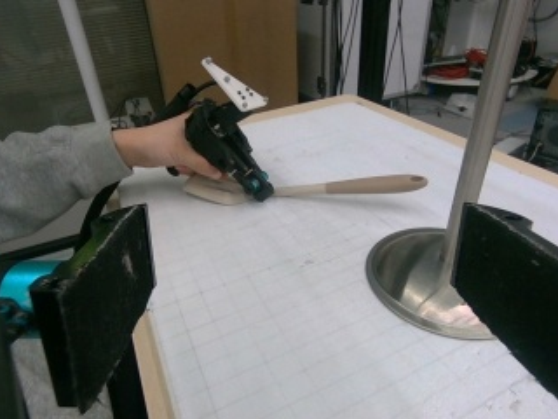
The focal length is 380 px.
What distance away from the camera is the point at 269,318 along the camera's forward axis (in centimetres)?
32.9

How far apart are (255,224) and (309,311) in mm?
150

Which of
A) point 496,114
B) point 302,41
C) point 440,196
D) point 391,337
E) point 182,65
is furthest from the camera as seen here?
point 302,41

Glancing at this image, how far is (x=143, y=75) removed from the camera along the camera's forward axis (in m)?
2.47

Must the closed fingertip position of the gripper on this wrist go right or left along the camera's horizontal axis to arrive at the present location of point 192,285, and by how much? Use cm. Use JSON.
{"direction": "left", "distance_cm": 8.9}

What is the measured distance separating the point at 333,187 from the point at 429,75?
3088 millimetres

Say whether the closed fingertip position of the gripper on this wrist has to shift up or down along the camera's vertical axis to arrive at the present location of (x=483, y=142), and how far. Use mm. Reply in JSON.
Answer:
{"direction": "up", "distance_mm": 55}

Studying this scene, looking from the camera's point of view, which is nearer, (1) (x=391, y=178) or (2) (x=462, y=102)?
(1) (x=391, y=178)

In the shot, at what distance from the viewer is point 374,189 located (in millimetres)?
455

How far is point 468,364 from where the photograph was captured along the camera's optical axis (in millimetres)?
284

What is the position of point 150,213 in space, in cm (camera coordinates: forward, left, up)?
(48.8, 16.7, -0.6)

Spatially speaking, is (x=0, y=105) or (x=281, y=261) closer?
(x=281, y=261)

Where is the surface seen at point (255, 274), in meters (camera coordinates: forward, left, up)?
(0.378, 0.024, -0.065)

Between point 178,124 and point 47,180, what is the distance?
165mm

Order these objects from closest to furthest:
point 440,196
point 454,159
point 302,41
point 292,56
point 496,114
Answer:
point 496,114 < point 440,196 < point 454,159 < point 292,56 < point 302,41

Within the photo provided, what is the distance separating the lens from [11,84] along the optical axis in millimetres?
2199

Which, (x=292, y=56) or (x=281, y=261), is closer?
(x=281, y=261)

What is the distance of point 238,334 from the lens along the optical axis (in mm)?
316

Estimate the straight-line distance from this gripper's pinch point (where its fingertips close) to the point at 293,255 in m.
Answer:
0.29

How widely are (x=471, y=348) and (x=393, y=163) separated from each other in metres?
0.33

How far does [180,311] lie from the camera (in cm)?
34.1

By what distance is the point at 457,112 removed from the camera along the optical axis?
9.368ft

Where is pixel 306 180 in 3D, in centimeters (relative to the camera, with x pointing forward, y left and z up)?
(54.0, -3.8, 4.1)

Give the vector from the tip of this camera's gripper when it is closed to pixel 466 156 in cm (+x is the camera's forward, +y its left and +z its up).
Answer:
(17.8, -13.7, 4.6)

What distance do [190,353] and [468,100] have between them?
3.15 metres

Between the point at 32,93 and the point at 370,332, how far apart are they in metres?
2.66

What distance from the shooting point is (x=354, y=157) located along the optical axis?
59.3cm
